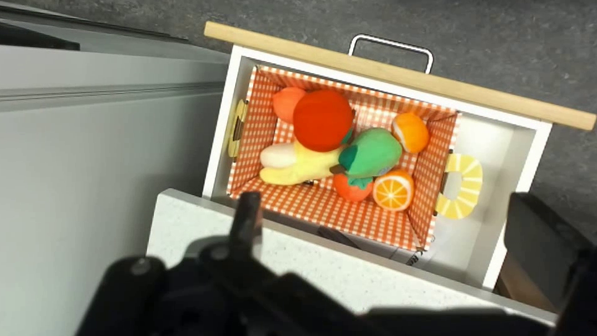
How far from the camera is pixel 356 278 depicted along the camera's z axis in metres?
0.53

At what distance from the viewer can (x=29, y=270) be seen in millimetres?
492

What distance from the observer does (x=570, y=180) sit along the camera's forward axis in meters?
1.28

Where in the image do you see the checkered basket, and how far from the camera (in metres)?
[428,179], 0.587 metres

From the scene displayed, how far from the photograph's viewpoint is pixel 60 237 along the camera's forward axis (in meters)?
0.53

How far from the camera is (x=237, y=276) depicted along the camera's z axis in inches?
4.18

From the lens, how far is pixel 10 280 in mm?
468

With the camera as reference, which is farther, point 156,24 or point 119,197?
point 156,24

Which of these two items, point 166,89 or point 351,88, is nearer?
point 351,88

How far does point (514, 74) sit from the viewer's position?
4.152 ft

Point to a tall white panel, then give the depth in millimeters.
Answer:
(51, 185), 484 millimeters

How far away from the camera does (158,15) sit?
1.48 meters

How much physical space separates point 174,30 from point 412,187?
1132 mm

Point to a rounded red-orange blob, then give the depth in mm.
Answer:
(323, 120), 568 mm

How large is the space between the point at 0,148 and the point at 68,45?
0.429 ft

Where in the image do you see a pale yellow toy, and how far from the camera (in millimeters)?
(299, 163), 627 millimeters

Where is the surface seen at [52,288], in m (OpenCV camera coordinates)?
(-0.291, 0.142, 0.543)

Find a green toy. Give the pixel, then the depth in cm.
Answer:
(372,153), 58.9 cm

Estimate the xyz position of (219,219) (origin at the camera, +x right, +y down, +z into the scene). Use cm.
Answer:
(-9.7, 6.3, 55.6)

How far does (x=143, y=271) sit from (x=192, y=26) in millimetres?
1470

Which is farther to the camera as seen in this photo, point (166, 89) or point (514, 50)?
point (514, 50)

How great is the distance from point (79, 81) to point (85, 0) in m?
1.25
